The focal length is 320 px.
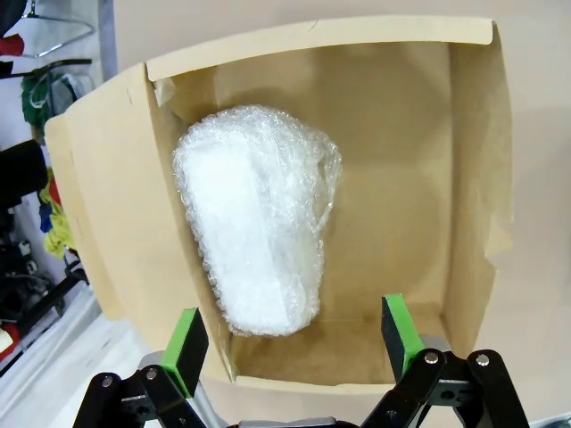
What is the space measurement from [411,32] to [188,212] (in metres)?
0.154

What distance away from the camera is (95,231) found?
271 millimetres

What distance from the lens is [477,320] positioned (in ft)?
0.593

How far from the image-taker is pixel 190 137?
0.171 m

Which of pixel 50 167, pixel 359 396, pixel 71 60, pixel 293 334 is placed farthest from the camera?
pixel 50 167

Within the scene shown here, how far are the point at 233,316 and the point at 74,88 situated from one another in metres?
1.319

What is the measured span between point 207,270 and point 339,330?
14.2 cm

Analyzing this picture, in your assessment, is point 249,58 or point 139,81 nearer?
point 139,81

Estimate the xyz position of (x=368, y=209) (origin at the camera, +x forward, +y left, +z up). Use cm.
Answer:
(24.9, -6.2, 0.7)

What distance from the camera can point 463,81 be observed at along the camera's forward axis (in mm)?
176

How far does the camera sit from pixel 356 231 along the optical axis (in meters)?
0.257

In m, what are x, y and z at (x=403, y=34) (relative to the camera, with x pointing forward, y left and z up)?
(0.120, -0.050, 0.081)

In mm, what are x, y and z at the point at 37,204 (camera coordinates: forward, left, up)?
(1536, 1513, 90)

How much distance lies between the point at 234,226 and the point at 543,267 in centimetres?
27.8

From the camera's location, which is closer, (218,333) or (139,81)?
(139,81)

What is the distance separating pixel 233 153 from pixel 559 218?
10.86 inches

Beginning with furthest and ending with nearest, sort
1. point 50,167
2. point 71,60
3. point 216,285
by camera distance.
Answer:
point 50,167 > point 71,60 > point 216,285

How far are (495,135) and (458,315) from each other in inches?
5.76

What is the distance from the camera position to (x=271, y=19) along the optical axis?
206mm

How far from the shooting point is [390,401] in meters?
0.076

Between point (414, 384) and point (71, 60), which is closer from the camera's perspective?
point (414, 384)

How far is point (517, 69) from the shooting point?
0.594 feet

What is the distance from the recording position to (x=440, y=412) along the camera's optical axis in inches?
13.09
